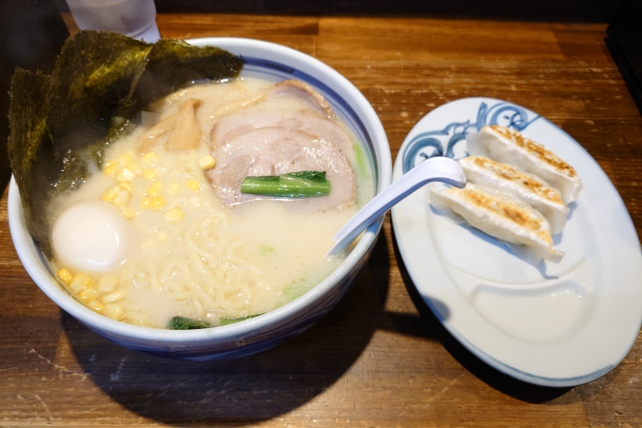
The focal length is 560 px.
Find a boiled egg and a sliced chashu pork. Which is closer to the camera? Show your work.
Boiled egg: pixel (91, 237), depth ≈ 30.2 cm
Sliced chashu pork: pixel (281, 162), depth ≈ 33.7 cm
Comparison: 30.2 < 33.7
Closer to the camera: boiled egg
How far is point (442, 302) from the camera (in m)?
0.328
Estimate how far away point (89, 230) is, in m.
0.304
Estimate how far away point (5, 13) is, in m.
0.364
